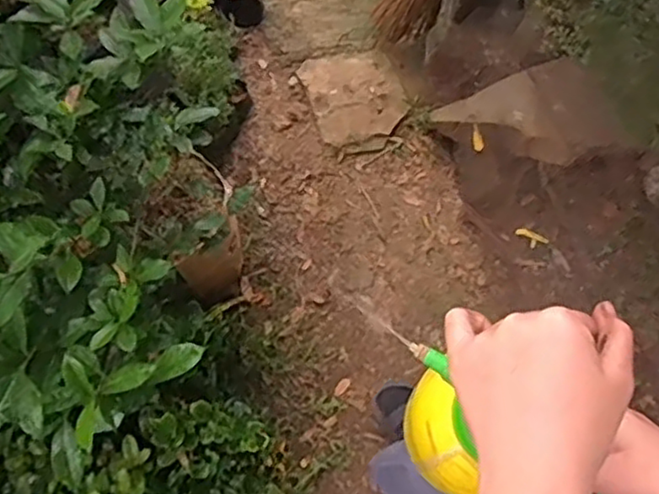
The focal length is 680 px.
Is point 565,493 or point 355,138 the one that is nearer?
point 565,493

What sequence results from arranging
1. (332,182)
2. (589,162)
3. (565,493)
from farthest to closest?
1. (332,182)
2. (589,162)
3. (565,493)

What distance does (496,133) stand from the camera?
141.9 cm

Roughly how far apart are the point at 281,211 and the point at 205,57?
39.9 centimetres

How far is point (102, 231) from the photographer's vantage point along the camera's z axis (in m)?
0.896

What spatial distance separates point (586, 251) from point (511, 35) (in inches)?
22.52

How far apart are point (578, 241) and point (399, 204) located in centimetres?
42.0

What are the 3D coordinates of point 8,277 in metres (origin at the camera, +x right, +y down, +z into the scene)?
(-0.371, 0.032, 0.817)

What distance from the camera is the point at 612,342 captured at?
345 mm

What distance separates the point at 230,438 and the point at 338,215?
0.633 m

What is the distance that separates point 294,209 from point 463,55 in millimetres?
589

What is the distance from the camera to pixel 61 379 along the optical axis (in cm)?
87.2

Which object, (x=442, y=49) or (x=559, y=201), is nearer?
(x=559, y=201)

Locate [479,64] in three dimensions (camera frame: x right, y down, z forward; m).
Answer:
(0.387, -0.473, 1.692)

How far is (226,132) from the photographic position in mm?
1640

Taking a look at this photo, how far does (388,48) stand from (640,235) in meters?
0.776

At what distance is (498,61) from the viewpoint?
167.7cm

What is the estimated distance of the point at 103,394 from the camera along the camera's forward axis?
884mm

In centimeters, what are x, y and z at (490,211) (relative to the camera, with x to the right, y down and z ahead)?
(36.5, -8.3, 150.6)

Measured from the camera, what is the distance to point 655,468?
0.417 m

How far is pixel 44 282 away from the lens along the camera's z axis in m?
0.960

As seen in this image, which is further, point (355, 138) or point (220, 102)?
point (355, 138)

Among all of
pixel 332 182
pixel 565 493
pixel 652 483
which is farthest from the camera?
pixel 332 182
